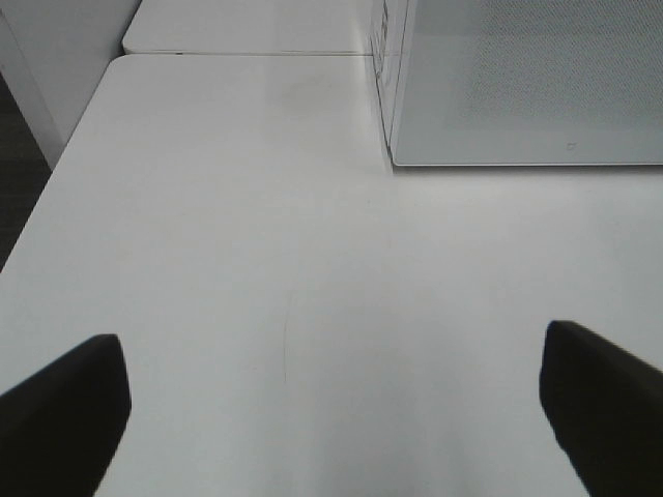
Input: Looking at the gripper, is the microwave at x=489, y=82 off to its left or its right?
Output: right
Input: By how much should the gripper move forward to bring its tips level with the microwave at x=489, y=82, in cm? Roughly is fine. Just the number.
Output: 37
